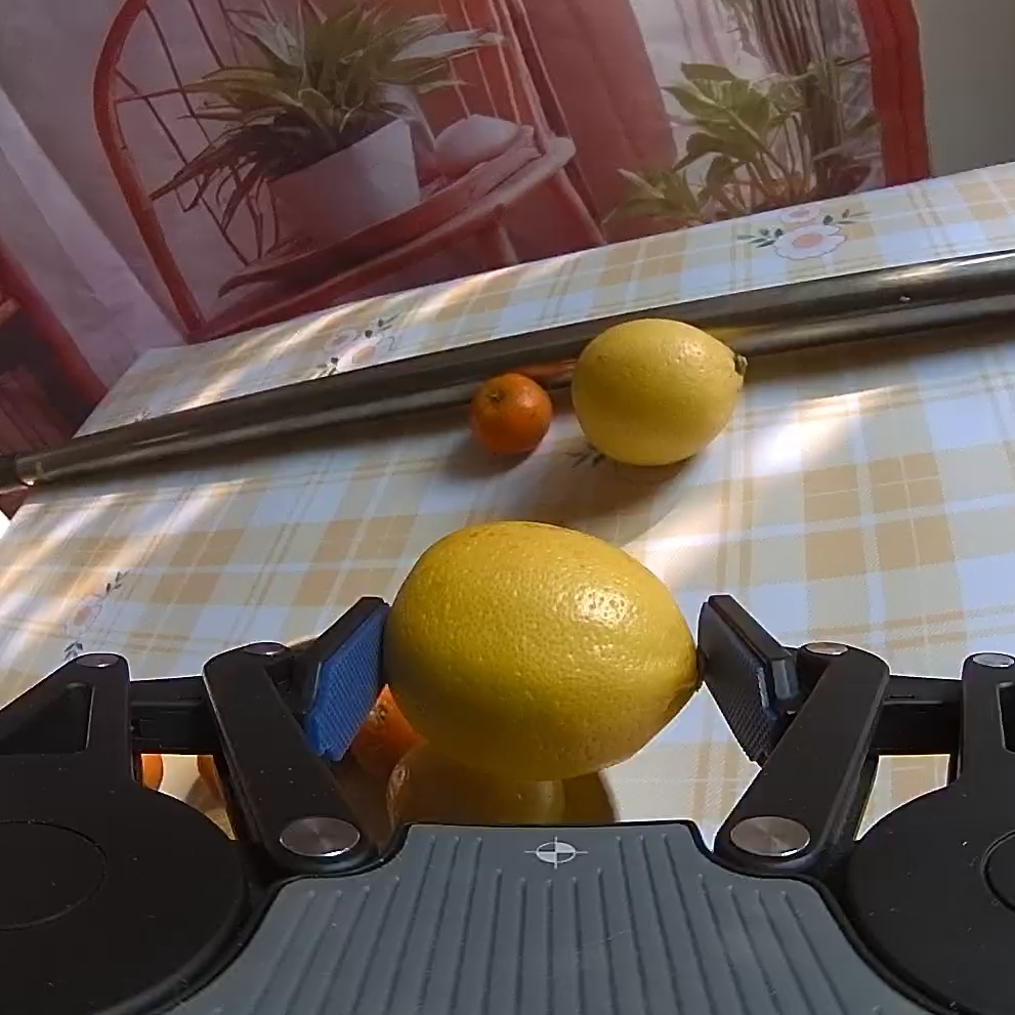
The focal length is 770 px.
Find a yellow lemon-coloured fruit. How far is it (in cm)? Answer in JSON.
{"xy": [539, 653], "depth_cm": 11.6}
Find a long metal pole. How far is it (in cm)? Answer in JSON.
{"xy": [942, 292], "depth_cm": 27.0}
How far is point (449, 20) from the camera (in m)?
0.622
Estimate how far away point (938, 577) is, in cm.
20.9
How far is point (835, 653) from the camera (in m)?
0.093
